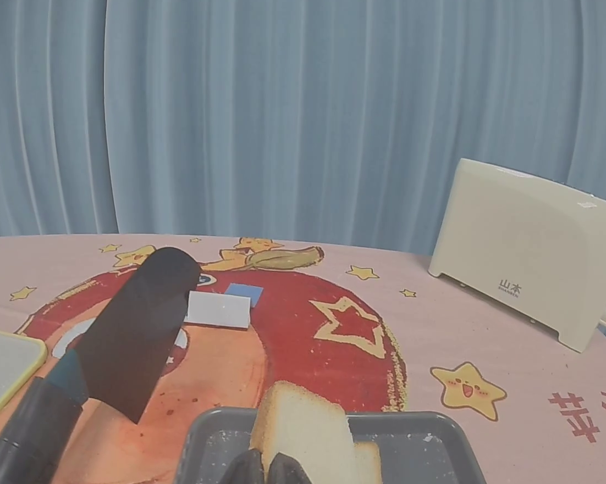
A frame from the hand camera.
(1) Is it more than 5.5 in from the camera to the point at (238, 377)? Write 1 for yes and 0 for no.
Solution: 1
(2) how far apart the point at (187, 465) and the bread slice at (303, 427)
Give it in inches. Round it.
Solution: 3 in.
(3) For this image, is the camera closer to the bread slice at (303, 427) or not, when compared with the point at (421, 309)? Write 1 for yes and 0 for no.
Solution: 1
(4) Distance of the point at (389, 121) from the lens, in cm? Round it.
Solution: 86 cm.
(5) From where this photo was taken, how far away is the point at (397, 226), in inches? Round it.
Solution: 38 in.
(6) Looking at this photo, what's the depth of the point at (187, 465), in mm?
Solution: 101 mm.
